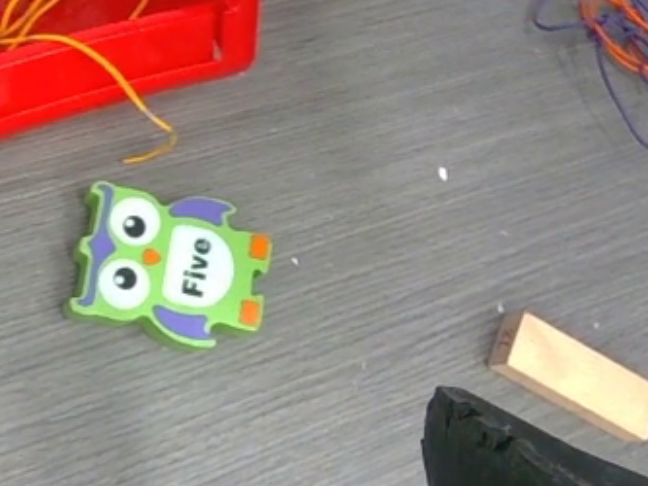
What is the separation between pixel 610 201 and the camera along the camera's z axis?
41.0 cm

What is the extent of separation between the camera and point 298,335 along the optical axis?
331mm

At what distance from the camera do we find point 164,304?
11.46 inches

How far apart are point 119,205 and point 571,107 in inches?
8.81

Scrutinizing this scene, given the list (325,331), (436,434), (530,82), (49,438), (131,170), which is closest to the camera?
(436,434)

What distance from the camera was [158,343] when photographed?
30.4 centimetres

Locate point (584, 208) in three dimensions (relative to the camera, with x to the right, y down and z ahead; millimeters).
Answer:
(115, -14, 403)

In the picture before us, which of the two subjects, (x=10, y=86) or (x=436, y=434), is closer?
(x=436, y=434)

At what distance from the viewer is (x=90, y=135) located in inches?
12.26

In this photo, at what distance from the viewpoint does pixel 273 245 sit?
334 millimetres

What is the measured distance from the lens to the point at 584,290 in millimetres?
393

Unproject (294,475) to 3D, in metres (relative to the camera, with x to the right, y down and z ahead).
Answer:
(-0.012, 0.089, 0.318)

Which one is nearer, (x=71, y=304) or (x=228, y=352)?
(x=71, y=304)

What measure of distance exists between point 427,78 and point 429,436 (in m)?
0.256

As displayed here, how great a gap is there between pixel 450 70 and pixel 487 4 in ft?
0.133

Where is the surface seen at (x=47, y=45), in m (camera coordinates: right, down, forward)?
(-0.089, -0.063, 0.263)

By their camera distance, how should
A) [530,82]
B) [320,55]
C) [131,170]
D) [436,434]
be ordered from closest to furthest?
[436,434] < [131,170] < [320,55] < [530,82]

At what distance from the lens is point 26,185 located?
297 mm

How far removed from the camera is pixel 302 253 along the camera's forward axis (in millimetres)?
339

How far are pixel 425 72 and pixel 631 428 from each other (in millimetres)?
174

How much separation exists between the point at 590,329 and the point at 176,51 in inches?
8.67

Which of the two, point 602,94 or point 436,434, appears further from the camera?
point 602,94

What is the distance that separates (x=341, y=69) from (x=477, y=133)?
0.068 meters
